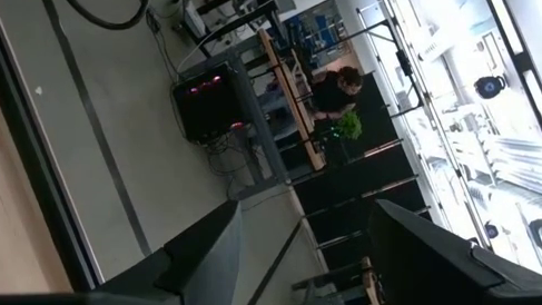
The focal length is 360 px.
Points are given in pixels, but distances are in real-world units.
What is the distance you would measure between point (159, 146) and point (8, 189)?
217.6 centimetres

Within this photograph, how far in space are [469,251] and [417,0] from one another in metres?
4.659

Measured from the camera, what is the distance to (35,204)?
367 mm

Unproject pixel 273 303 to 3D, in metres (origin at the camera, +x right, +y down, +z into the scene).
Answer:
(0.021, 1.268, 3.025)

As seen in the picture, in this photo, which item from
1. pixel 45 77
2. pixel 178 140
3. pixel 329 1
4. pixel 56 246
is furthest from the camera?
pixel 329 1

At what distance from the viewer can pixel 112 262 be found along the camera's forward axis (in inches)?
65.76

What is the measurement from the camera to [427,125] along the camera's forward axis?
13.320 ft

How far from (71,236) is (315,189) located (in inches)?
162.34

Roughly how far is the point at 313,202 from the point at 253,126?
5.652ft

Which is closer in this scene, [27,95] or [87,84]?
[27,95]

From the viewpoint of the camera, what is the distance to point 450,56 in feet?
12.660

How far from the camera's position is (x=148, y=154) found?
231.2 cm

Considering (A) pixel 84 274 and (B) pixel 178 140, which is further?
(B) pixel 178 140

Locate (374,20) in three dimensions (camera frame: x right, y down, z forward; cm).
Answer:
(120.9, -153.8, 416.8)

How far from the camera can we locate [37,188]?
14.63 inches

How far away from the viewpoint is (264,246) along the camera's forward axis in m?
3.313

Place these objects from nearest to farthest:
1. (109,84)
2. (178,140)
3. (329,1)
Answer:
(109,84), (178,140), (329,1)

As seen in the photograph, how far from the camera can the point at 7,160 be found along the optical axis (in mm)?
358

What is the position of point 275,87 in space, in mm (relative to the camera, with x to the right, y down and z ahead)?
(42, -573, 3178)

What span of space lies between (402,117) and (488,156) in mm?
1008

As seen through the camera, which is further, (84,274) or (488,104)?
(488,104)

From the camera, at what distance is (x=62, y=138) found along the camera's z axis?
168.2cm

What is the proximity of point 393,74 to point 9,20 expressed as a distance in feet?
11.781
